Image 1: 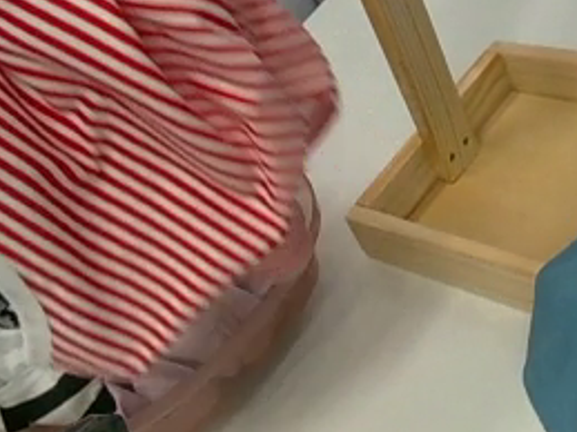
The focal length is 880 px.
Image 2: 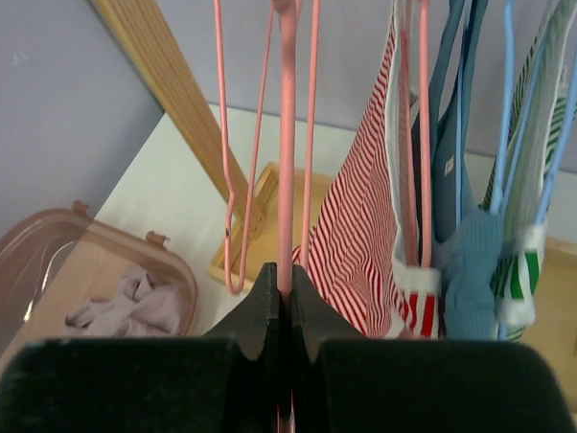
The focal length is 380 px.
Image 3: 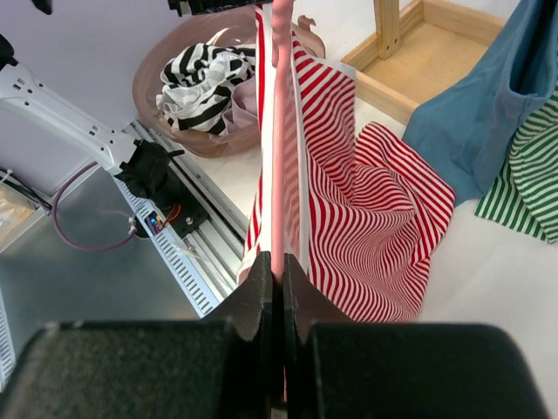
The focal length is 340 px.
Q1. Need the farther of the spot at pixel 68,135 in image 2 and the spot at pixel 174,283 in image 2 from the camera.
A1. spot at pixel 68,135 in image 2

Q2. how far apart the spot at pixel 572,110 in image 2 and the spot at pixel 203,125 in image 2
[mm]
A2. 369

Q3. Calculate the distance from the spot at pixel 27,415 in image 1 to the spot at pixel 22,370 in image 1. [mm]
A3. 38

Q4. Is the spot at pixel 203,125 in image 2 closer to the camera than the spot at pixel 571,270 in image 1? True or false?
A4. True

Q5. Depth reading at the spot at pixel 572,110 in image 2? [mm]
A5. 172

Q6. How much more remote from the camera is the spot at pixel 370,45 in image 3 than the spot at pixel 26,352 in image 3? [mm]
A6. 627

